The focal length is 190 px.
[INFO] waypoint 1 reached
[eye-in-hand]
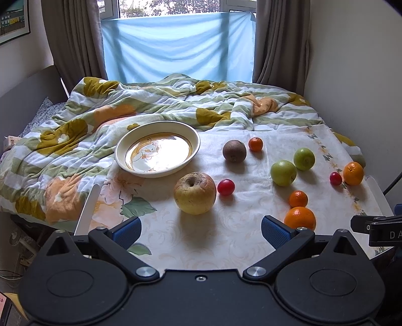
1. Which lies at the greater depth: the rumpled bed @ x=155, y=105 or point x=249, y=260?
The rumpled bed @ x=155, y=105.
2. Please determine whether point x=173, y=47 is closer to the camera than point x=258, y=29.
No.
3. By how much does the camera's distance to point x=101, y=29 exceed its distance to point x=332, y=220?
74.4 centimetres.
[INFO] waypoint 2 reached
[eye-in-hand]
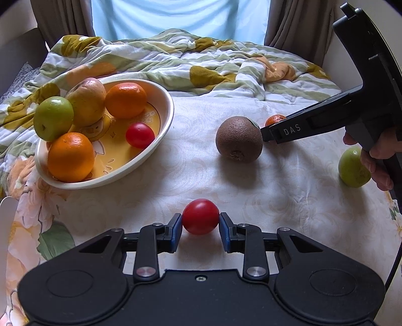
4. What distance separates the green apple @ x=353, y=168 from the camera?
17.3 centimetres.
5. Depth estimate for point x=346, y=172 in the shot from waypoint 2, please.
18.3 centimetres.
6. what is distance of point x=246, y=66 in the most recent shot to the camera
62.3 centimetres.
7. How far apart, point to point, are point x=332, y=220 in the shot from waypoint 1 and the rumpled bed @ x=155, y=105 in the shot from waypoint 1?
94.5 centimetres.
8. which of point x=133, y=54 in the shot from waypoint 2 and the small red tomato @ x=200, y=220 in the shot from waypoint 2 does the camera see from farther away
Point x=133, y=54 in the shot from waypoint 2.
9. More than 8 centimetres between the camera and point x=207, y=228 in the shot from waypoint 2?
Yes.
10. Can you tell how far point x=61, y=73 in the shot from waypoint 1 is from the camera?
107.8 centimetres.
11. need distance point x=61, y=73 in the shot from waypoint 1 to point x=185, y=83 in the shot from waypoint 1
110.7 centimetres.
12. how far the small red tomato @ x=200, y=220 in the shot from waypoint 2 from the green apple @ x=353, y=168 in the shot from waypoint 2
19.4 centimetres.
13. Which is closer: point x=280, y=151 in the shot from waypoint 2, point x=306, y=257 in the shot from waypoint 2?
Point x=306, y=257 in the shot from waypoint 2.
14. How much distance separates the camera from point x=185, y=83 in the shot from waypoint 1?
115.9 centimetres.
